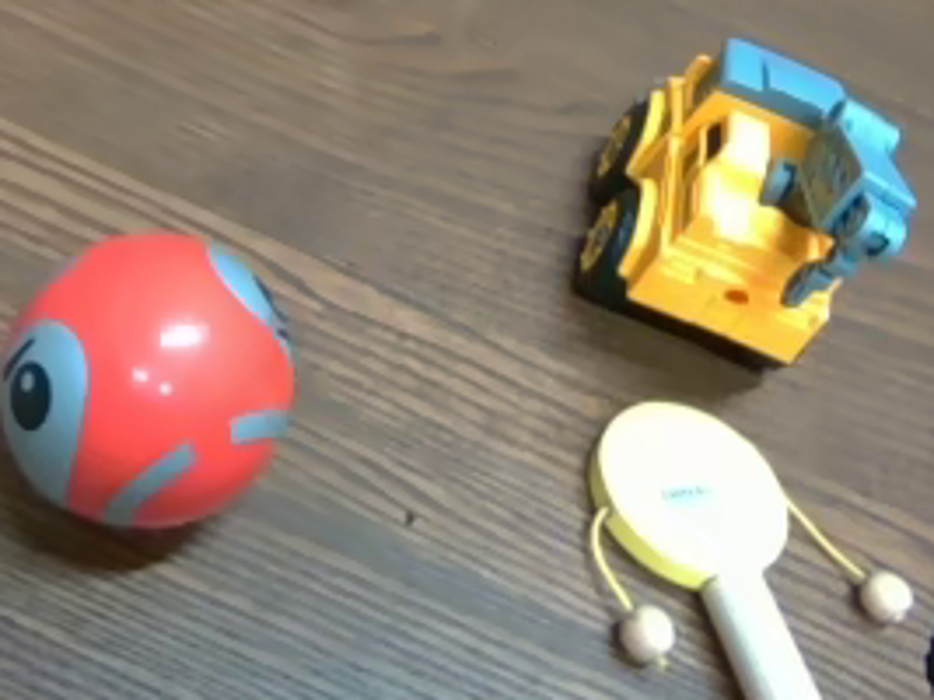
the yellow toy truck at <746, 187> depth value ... 295 millimetres.
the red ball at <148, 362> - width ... 55 millimetres.
